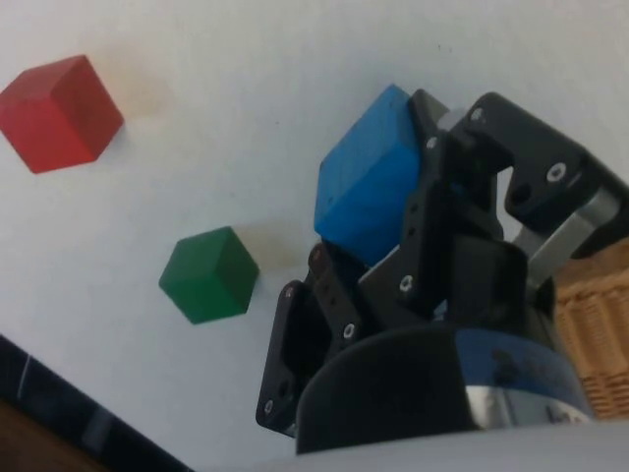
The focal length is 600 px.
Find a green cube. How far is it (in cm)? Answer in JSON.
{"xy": [210, 272], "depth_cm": 42.1}
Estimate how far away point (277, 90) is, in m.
0.37
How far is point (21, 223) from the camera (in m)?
0.49
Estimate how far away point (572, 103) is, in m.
0.35
